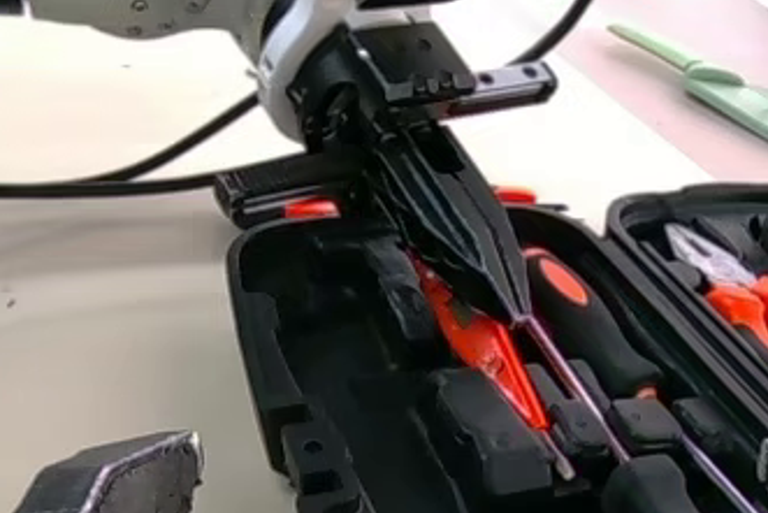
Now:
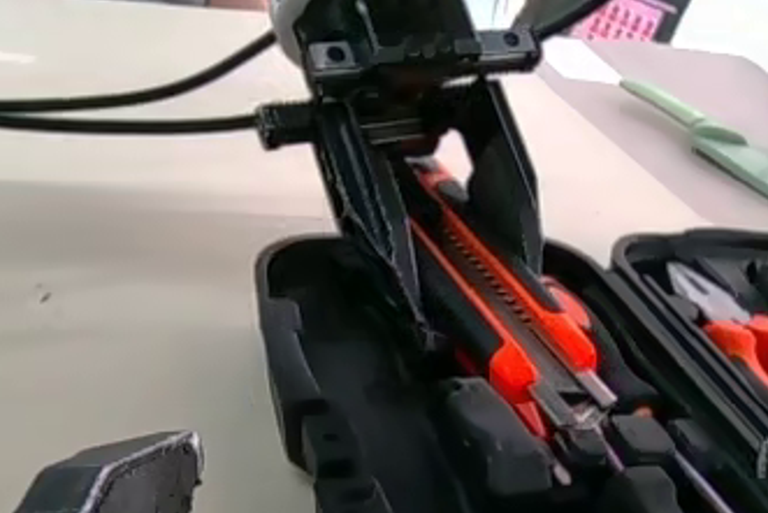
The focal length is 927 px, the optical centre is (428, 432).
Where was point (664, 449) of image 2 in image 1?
[670, 434]
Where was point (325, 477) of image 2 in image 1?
[308, 492]
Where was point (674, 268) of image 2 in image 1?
[672, 230]
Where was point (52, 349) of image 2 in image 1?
[17, 360]
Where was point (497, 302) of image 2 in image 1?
moved
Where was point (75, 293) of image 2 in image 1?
[40, 296]
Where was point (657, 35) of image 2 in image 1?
out of view
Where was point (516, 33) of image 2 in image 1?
moved
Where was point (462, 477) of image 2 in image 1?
[457, 476]
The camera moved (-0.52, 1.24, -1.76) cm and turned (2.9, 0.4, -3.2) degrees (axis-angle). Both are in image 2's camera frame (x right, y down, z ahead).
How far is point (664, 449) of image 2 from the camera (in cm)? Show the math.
Match in image 1: (670, 434)
Lens distortion: small
With the camera's turn undone = (670, 434) rotated by (-2.9, -0.4, 3.2) degrees = (662, 494)
Parallax in y = 494 - 449 = 45 px
Pixels from centre = 494 - 432 = 62 px
Depth = (focal length * move down - pixels from centre * move ahead) / parallax = (927 * 1.24 - 62 * (-1.76)) / 45 = (1149.48 - (-109.12)) / 45 = 1258.6 / 45 = 28.0 cm
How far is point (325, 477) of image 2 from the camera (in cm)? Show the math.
Match in image 1: (308, 492)
Lens distortion: small
With the camera's turn undone = (308, 492) rotated by (-2.9, -0.4, 3.2) degrees = (296, 532)
Parallax in y = 532 - 477 = 55 px
Pixels from centre = 532 - 432 = 100 px
Depth = (focal length * move down - pixels from centre * move ahead) / parallax = (927 * 1.24 - 100 * (-1.76)) / 55 = (1149.48 - (-176)) / 55 = 1325.48 / 55 = 24.1 cm
